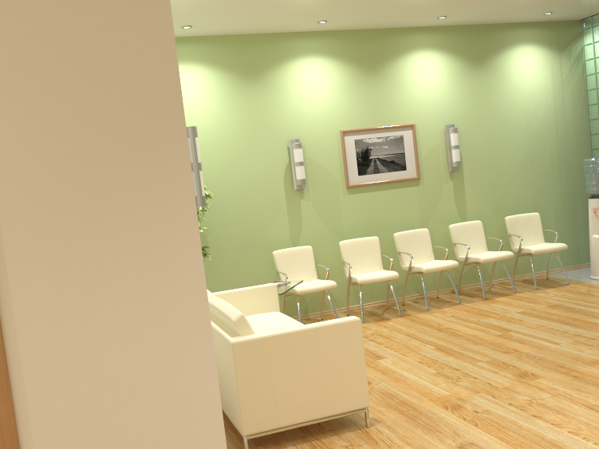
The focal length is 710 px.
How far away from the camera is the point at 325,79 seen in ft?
27.5

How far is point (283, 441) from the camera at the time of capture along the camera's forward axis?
181 inches

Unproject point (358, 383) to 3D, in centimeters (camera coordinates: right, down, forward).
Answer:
(39, 104, 463)

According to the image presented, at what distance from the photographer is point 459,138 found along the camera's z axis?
8.96 m

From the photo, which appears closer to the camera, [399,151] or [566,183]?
[399,151]

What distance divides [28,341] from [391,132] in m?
5.90

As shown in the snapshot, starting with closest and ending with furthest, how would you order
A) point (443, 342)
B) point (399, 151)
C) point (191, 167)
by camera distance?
point (191, 167) → point (443, 342) → point (399, 151)

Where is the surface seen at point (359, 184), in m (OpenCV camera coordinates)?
(0.72, -0.48, 8.53)

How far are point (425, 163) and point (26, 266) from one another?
6.09m

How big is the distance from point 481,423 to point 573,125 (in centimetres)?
617

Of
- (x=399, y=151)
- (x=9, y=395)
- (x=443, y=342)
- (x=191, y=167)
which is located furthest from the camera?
(x=399, y=151)

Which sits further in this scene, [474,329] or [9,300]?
[474,329]

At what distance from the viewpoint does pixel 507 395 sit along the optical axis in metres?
4.95

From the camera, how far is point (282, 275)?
8024 mm

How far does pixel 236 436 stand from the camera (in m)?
4.80

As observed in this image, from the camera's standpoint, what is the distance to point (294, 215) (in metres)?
8.31

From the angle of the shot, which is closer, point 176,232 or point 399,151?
point 176,232

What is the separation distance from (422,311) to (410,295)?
2.53 ft

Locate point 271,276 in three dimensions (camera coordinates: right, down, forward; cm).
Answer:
(-32, 60, 824)

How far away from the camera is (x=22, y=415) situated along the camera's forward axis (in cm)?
360

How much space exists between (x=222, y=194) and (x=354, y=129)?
179 centimetres

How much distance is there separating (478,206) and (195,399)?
608cm

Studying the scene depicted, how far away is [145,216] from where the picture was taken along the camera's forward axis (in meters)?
3.75
